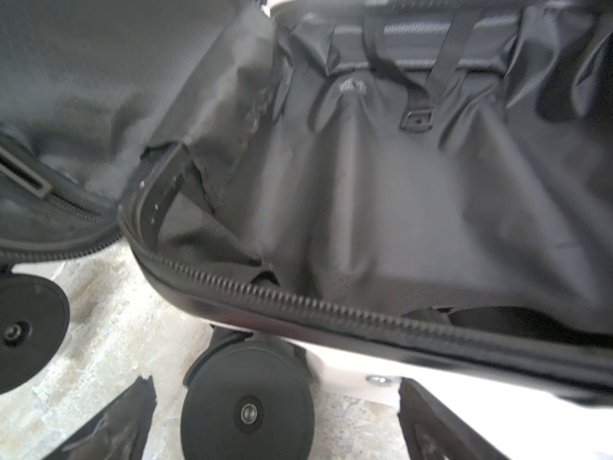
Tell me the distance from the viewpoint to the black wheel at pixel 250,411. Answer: 10.2 cm, roughly.
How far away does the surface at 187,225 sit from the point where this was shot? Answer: Approximately 12.3 cm.
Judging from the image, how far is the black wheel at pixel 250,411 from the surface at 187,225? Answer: It's about 8.4 cm.
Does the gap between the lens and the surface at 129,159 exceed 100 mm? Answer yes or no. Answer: yes
